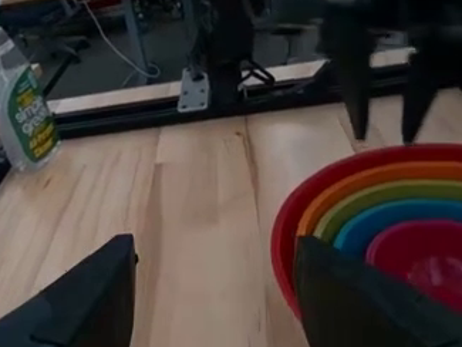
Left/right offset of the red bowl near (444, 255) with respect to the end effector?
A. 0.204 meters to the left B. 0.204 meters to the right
B
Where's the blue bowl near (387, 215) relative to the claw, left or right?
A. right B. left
A
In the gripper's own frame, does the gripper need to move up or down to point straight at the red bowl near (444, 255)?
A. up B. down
B
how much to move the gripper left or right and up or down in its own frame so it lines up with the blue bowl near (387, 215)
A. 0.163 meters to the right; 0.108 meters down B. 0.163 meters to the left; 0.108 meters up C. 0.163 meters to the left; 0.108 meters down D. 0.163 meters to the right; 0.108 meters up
A
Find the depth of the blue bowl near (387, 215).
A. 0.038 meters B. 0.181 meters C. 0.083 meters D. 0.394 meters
D
